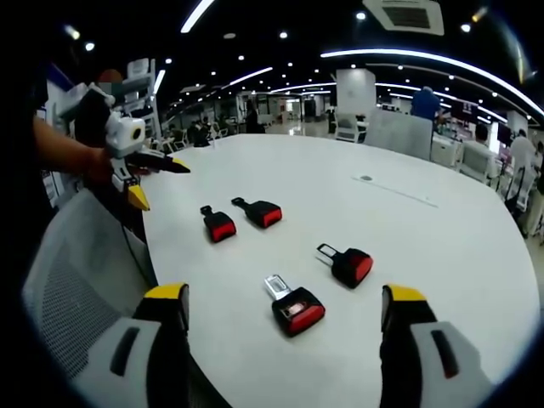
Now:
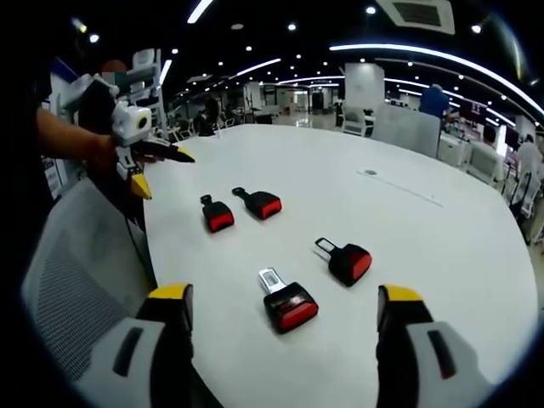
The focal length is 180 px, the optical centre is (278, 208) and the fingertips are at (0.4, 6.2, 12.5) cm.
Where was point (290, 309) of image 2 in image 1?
[299, 313]
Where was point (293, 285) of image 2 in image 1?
[300, 289]
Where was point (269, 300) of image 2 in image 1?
[278, 305]
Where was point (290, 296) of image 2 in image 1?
[297, 300]
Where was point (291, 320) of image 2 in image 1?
[300, 323]
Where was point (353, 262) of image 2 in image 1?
[355, 265]
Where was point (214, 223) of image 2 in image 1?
[216, 233]
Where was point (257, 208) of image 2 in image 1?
[258, 217]
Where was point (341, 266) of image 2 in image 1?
[343, 270]
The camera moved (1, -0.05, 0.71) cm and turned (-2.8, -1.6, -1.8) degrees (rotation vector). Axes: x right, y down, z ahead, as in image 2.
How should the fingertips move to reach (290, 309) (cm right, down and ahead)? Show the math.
In image 1: (299, 313)
Lens distortion: noticeable, but triangulation still works here
Without the rotation = (299, 313) rotated by (2.8, 1.6, 1.8) degrees = (300, 303)
Disparity in x = 300 - 290 = 10 px
Pixels from centre = 300 - 278 = 22 px
Depth = (focal length × move right - pixels from centre × move ahead) / disparity = (180 × 1 - 22 × 0.71) / 10 = (180 - 15.62) / 10 = 164.38 / 10 = 16.4 cm
Right of the camera ≈ 1.3 cm
Down from the camera ≈ 10.5 cm
From the fingertips = (right, down, depth) - fingertips = (1.3, 10.5, 16.4) - (0.4, 6.2, 12.5) = (0.9, 4.3, 3.9) cm
If I closed now, would that point be between the fingertips? no
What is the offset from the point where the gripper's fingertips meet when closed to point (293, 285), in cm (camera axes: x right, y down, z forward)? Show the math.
In image 1: (300, 289)
Lens distortion: small
Without the rotation = (300, 289) rotated by (2.8, 1.6, 1.8) degrees = (302, 280)
Disparity in x = 302 - 293 = 9 px, too small to triangulate
Depth by eye ≈ 19.4 cm
Right of the camera ≈ 1.8 cm
Down from the camera ≈ 8.9 cm
From the fingertips = (right, down, depth) - fingertips = (1.8, 8.9, 19.4) - (0.4, 6.2, 12.5) = (1.4, 2.7, 6.9) cm
If I closed now, would that point be between the fingertips? no
